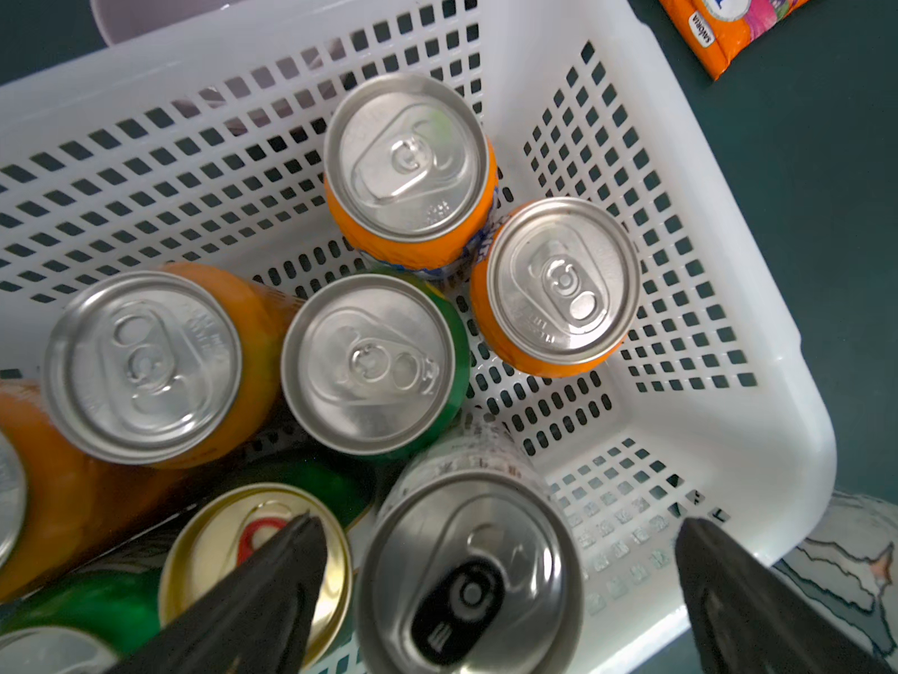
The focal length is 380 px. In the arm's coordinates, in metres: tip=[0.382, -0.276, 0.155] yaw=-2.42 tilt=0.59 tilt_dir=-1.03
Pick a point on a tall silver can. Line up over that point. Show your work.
Tall silver can: pixel (471, 572)
Where the gripper would land: (502, 539)
Offset right in the image ~ -0.007 m
Offset up in the image ~ -0.005 m
Image right, in the arm's axes = (cos(yaw), sin(yaw)) = (cos(-2.42), sin(-2.42)) = (-0.751, -0.661)
Image up, in the arm's axes = (-sin(yaw), cos(yaw)) = (0.661, -0.751)
Move = offset right * image right + offset up * image up = -0.007 * (-0.751, -0.661) + (-0.005) * (0.661, -0.751) = (0.002, 0.008) m
Target = tip + move = (0.382, -0.276) + (0.002, 0.008) = (0.384, -0.268) m
Length of the move = sqrt(0.002**2 + 0.008**2) = 0.008 m
Already lined up (within 0.02 m)? 0.008 < 0.02, so yes
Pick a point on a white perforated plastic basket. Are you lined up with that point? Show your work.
White perforated plastic basket: pixel (142, 158)
Where the gripper would land: (502, 539)
Offset right in the image ~ -0.140 m
Offset up in the image ~ 0.122 m
Image right, in the arm's axes = (cos(yaw), sin(yaw)) = (cos(-2.42), sin(-2.42)) = (-0.751, -0.661)
Image up, in the arm's axes = (-sin(yaw), cos(yaw)) = (0.661, -0.751)
Move = offset right * image right + offset up * image up = -0.140 * (-0.751, -0.661) + 0.122 * (0.661, -0.751) = (0.186, 0.001) m
Target = tip + move = (0.382, -0.276) + (0.186, 0.001) = (0.568, -0.275) m
Length of the move = sqrt(0.186**2 + 0.001**2) = 0.186 m
Lined up (within 0.02 m)? 0.186 >= 0.02, so no
